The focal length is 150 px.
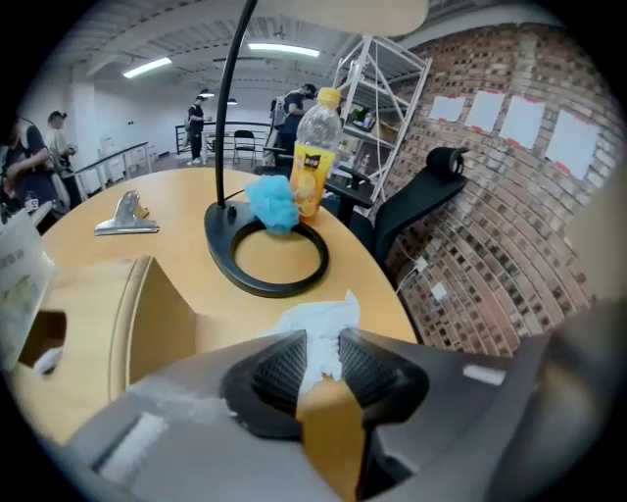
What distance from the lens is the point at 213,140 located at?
2556 millimetres

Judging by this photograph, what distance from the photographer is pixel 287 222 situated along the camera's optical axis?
210mm

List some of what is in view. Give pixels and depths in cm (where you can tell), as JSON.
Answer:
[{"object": "black lamp base ring", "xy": [266, 258]}, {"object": "cardboard box", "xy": [148, 315]}, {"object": "office chair", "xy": [421, 197], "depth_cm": 61.3}, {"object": "blue puff", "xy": [272, 203], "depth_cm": 20.3}, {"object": "yellow juice bottle", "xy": [313, 158], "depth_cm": 19.3}, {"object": "metal clip", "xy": [128, 217]}]

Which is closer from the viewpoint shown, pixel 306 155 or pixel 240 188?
pixel 306 155

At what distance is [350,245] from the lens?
0.261 m

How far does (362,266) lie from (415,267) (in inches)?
41.30

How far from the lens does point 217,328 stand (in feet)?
0.376

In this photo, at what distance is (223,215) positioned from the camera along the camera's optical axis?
202 millimetres

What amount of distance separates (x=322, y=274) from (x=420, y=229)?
1.144 meters

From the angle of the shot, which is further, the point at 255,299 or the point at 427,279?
the point at 427,279

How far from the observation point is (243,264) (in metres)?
0.176

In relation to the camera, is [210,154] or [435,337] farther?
[210,154]

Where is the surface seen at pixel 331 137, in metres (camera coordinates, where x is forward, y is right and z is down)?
(0.182, 0.019, -0.174)

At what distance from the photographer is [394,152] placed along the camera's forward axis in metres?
1.183

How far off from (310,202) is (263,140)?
4169mm

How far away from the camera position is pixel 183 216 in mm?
202

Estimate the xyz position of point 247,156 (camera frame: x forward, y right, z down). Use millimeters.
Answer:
(3172, -1820, -2578)

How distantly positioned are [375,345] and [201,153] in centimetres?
442.6
